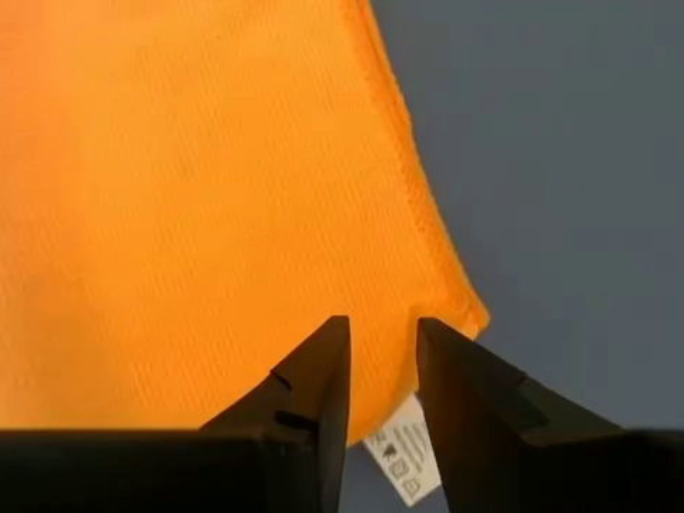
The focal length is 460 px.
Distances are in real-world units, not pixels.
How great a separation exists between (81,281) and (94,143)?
43mm

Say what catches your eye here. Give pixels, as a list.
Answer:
- white tag (403, 449)

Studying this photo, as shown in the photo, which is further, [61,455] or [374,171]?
[374,171]

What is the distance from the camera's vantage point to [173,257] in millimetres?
139

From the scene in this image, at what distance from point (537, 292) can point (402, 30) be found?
0.10m

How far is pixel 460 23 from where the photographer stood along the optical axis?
0.545 ft

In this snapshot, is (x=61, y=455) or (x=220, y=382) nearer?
(x=61, y=455)

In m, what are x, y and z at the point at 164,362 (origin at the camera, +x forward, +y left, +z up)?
(0.136, 0.053, -0.031)

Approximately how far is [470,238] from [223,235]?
0.08 m

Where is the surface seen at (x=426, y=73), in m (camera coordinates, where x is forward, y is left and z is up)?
(0.162, -0.030, 0.064)

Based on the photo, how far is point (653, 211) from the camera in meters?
0.17

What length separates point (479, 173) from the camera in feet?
0.53

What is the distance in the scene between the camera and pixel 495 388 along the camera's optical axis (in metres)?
0.07

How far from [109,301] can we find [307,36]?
10.5 centimetres

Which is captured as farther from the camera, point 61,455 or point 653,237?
point 653,237

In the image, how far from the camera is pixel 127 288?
137mm

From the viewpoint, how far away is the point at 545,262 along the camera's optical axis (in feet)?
0.52

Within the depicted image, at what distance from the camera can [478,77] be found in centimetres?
16.4
